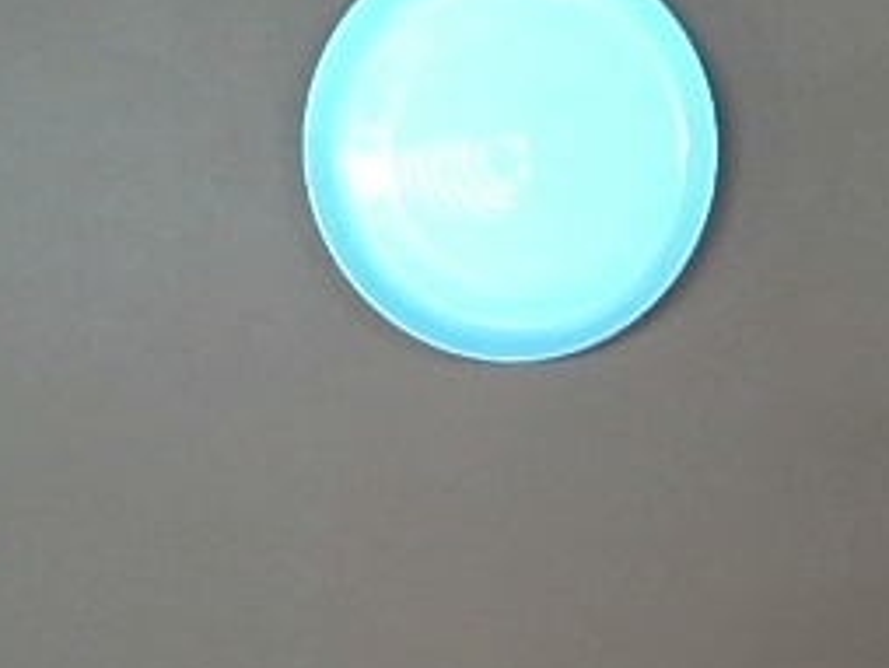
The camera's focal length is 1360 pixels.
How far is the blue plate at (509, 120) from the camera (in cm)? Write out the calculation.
Physical size ≈ 18.4 cm
Edge pixels: (306, 148), (715, 148)
Apparent size = 715 - 306 = 409 px
Depth = focal length · physical size / apparent size = 1360 · 18.4 / 409 = 61.2 cm
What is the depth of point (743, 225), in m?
0.624
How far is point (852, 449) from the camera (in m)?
0.644
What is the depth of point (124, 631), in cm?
67.3
